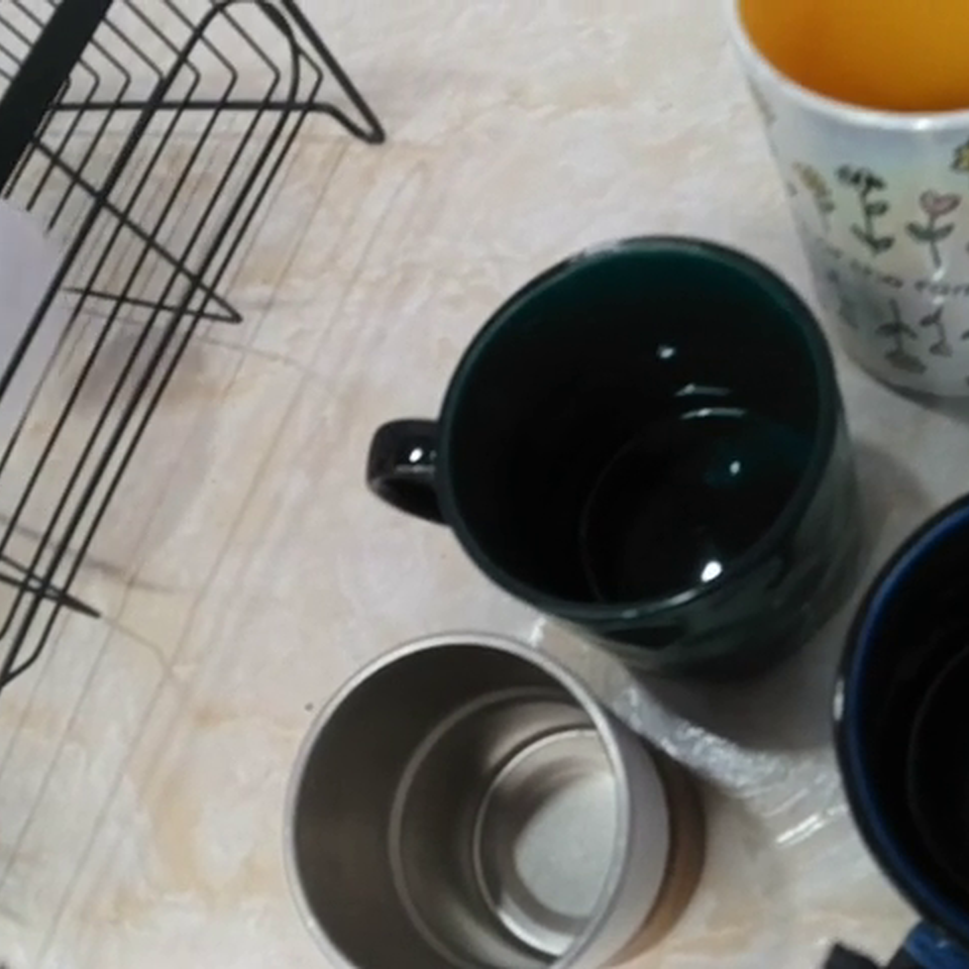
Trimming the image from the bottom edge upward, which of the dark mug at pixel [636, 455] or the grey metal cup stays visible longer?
the dark mug
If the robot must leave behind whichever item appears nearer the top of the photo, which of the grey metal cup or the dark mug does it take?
the grey metal cup
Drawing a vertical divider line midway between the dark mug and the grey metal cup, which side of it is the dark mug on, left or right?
right
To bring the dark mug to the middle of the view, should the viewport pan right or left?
right
